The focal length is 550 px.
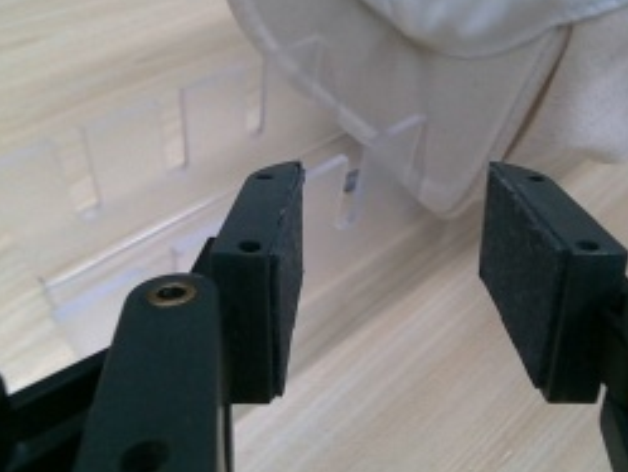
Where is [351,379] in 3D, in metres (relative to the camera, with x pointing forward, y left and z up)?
(0.213, -0.015, -0.055)

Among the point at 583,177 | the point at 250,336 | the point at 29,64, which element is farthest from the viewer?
the point at 29,64

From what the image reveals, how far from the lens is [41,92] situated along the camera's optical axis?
30.6cm

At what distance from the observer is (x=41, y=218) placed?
0.208 metres

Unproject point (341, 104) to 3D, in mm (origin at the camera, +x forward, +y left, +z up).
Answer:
(251, -13, 61)

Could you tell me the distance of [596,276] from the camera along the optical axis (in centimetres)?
7.7

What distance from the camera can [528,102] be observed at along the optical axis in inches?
5.20

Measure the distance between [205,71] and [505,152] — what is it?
0.737ft

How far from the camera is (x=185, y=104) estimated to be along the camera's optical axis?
214 mm

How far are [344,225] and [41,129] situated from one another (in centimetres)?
17.2

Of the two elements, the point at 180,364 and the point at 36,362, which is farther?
the point at 36,362

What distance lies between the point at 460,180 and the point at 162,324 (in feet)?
0.440

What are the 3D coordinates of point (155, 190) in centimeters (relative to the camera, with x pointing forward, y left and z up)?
(23.4, 6.6, 1.9)

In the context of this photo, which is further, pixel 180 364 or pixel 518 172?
pixel 518 172

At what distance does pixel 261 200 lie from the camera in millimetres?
98

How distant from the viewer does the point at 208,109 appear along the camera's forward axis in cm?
22.3

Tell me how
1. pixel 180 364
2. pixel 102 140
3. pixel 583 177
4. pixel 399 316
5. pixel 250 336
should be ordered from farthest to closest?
pixel 583 177
pixel 399 316
pixel 102 140
pixel 250 336
pixel 180 364

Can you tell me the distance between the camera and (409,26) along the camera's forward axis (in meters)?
0.187

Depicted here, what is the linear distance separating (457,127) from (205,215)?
124 millimetres

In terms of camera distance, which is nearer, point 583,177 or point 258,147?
point 258,147

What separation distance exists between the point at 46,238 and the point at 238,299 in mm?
161

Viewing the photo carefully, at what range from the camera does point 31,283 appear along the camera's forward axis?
234 mm

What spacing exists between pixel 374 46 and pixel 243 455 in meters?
0.161
